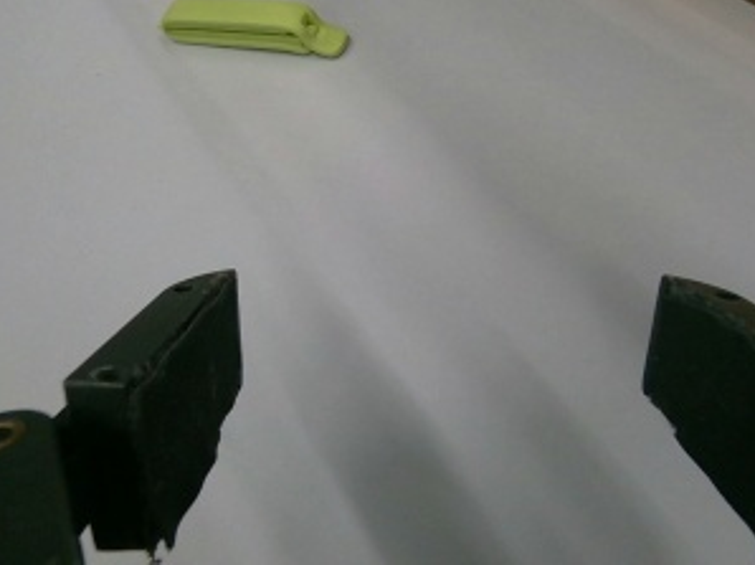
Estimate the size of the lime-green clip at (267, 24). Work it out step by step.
Physical size ~ 6.3 cm
Opposite edges: (166, 14), (345, 33)
Size in the image = sqrt((345 - 166)**2 + (33 - 14)**2) = 180 px
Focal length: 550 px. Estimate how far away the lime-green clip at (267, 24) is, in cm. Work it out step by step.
Depth = focal length * physical size / size in the image = 550 * 6.3 / 180 = 19.2 cm
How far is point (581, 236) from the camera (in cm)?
14.5
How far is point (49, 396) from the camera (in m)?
0.137
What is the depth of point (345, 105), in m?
0.177
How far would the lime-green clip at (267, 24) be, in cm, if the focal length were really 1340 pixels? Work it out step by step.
Depth = focal length * physical size / size in the image = 1340 * 6.3 / 180 = 46.9 cm
